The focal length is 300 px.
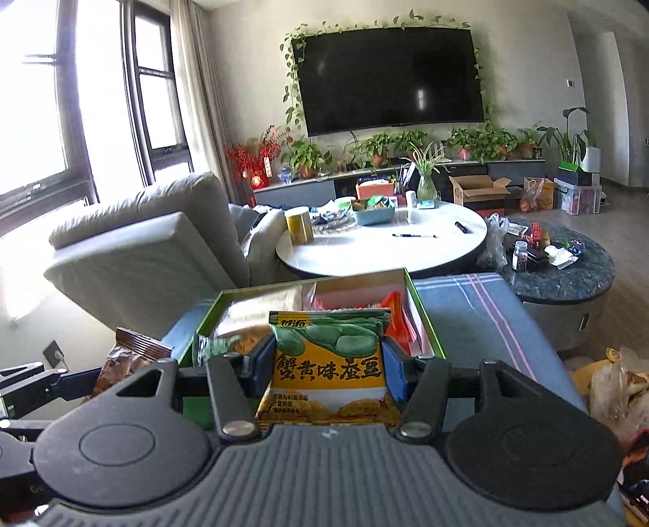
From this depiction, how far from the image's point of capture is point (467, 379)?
0.275 ft

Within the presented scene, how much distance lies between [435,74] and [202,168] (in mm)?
2069

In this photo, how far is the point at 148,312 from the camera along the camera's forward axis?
70.7 centimetres

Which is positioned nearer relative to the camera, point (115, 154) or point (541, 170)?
point (115, 154)

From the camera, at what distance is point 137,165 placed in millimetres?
1561

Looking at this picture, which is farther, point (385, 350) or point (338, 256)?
point (338, 256)

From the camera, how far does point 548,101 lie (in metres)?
2.021

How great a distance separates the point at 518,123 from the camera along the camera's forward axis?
216.3cm

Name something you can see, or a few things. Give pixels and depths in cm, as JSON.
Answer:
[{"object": "dark round table", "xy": [564, 268], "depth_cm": 72.1}, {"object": "green box", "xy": [186, 356], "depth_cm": 30.1}]

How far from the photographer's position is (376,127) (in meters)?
2.300

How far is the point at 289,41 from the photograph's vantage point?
1.953 meters

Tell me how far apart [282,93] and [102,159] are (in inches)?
61.30

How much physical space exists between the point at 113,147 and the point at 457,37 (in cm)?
275.8

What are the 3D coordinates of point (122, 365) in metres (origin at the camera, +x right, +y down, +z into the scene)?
(-0.134, 0.063, 0.157)

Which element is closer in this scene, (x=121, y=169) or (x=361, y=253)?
(x=361, y=253)

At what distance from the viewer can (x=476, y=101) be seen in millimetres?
2119

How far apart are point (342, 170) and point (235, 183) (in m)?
0.902

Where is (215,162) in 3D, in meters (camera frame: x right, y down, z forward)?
(-0.878, -0.841, 2.153)
